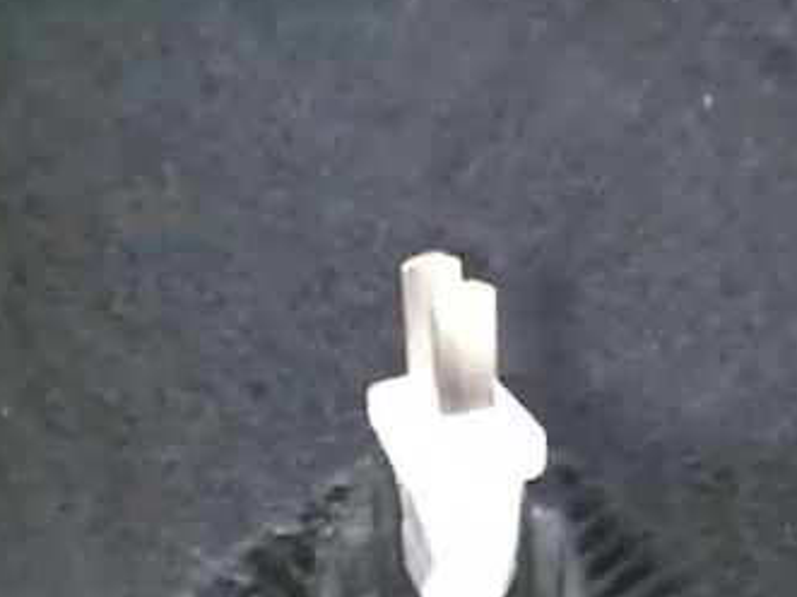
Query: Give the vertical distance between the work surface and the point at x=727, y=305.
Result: 0.0 cm
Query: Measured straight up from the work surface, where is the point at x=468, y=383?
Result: 1.8 cm
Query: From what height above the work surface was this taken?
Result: 11.6 cm
